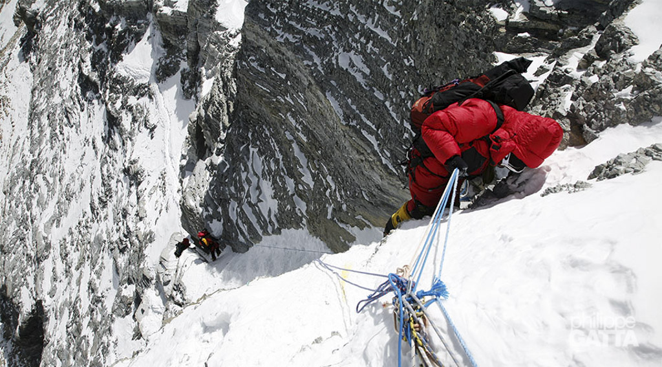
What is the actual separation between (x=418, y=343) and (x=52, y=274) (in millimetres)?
30358

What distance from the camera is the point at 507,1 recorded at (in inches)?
298

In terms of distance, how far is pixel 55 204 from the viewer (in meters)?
27.9

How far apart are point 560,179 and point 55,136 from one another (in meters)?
36.4

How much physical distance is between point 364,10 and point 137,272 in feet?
53.0

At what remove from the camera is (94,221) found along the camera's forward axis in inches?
965

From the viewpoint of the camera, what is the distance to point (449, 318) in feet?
10.5

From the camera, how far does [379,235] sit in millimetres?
10352

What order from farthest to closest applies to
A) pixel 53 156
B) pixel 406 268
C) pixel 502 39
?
pixel 53 156, pixel 502 39, pixel 406 268

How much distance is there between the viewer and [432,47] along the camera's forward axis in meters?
8.45

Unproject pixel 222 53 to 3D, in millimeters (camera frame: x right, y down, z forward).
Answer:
(-5163, -6195, 18328)

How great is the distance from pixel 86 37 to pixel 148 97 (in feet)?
43.0

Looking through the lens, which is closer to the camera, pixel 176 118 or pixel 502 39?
pixel 502 39

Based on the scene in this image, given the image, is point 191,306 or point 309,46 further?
point 309,46

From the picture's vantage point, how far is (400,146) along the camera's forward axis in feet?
30.6

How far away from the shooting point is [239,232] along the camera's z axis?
1529 cm

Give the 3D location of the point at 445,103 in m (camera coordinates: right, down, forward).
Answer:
(1.58, -1.10, 5.30)

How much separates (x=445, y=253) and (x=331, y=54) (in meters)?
7.95

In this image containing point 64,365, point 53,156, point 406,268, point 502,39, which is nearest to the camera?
point 406,268

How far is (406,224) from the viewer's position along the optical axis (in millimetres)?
6566

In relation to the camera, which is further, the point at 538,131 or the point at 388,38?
the point at 388,38

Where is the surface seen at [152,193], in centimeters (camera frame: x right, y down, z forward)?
(-961, 52, 2073)

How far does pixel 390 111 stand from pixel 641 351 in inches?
305
